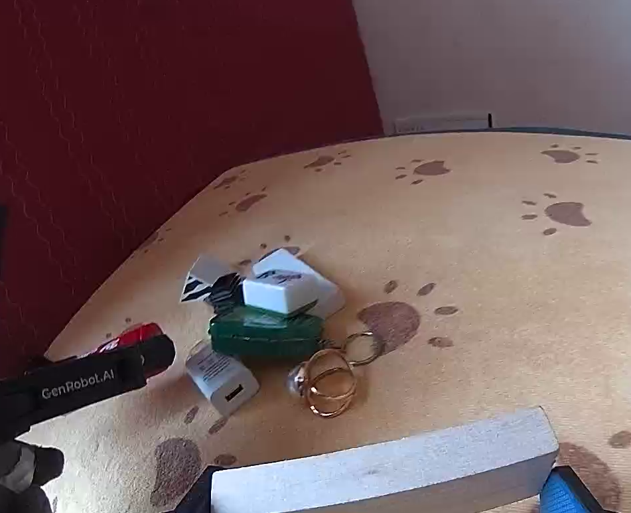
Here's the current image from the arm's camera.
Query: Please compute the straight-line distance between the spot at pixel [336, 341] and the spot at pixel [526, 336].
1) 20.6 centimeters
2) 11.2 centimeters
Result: 2
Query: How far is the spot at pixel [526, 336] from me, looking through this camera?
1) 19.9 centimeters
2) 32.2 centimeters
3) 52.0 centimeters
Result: 1
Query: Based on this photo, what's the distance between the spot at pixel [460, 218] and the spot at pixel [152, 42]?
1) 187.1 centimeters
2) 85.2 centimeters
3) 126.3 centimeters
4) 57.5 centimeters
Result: 4
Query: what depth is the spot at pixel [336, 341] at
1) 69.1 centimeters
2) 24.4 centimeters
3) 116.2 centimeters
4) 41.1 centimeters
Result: 2
